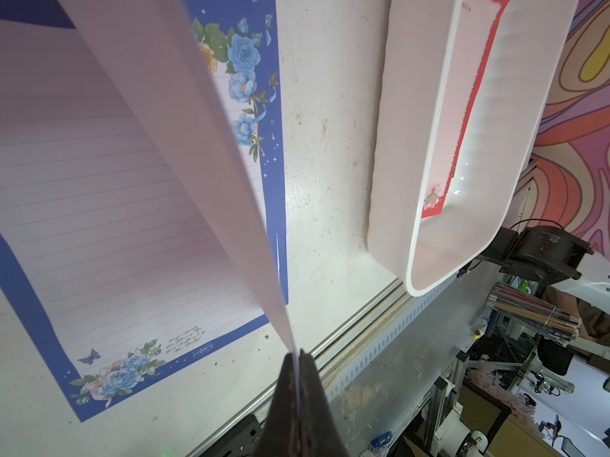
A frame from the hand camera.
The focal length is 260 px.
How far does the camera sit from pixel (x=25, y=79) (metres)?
0.112 meters
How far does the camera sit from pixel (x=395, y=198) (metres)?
0.248 meters
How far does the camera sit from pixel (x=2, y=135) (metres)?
0.113 meters
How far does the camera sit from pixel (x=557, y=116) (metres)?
0.593 meters
